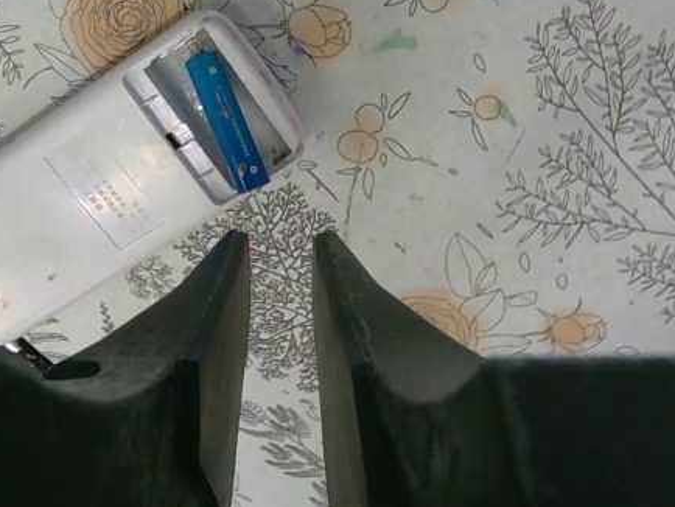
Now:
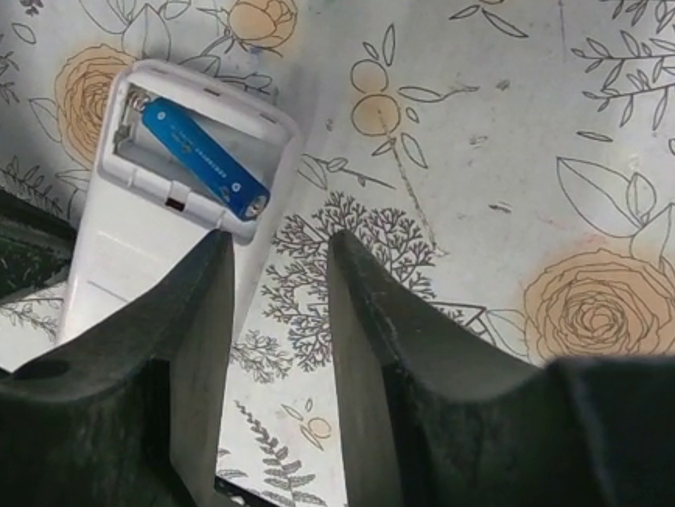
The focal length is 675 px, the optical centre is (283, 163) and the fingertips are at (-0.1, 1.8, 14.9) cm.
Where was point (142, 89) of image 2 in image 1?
[210, 40]
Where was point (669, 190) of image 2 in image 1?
[504, 281]
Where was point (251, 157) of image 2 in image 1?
[261, 140]
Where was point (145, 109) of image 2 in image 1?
[198, 55]
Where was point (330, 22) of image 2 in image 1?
[368, 65]
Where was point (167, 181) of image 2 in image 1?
[177, 119]
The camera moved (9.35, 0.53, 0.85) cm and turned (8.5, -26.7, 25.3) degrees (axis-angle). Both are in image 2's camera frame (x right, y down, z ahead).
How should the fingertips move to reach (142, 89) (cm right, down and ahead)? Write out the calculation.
Same point in image 1: (210, 40)
Lens distortion: small
With the camera's turn undone = (210, 40) rotated by (-8.5, 26.7, -25.3) degrees = (498, 110)
Parallax in x = 498 − 142 = 356 px
Pixels from centre = 498 − 283 = 215 px
Depth = (focal length × move right − pixels from centre × move ahead) ÷ parallax = (675 × 9.35 − 215 × 0.85) ÷ 356 = (6311.25 − 182.75) ÷ 356 = 6128.5 ÷ 356 = 17.2 cm
Right of the camera = (x − centre x) × depth ÷ focal length = (142 − 283) × 17.2 ÷ 675 = -3.6 cm
Down from the camera = (y − centre y) × depth ÷ focal length = (89 − 163) × 17.2 ÷ 675 = -1.9 cm
Offset = (right, down, depth) − fingertips = (-3.6, -1.9, 17.2) − (-0.1, 1.8, 14.9) = (-3.5, -3.7, 2.3) cm
Between the fingers? no
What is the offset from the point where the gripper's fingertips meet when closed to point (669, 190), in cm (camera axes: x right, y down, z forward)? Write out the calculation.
Same point in image 1: (504, 281)
Lens distortion: small
With the camera's turn undone = (504, 281) rotated by (-8.5, 26.7, -25.3) degrees = (1035, 210)
Parallax in x = 1035 − 669 = 366 px
Pixels from centre = 1035 − 283 = 752 px
Depth = (focal length × move right − pixels from centre × move ahead) ÷ parallax = (675 × 9.35 − 752 × 0.85) ÷ 366 = (6311.25 − 639.2) ÷ 366 = 5672.05 ÷ 366 = 15.5 cm
Right of the camera = (x − centre x) × depth ÷ focal length = (669 − 283) × 15.5 ÷ 675 = 8.9 cm
Down from the camera = (y − centre y) × depth ÷ focal length = (190 − 163) × 15.5 ÷ 675 = 0.6 cm
Offset = (right, down, depth) − fingertips = (8.9, 0.6, 15.5) − (-0.1, 1.8, 14.9) = (9.0, -1.2, 0.6) cm
Between the fingers? no
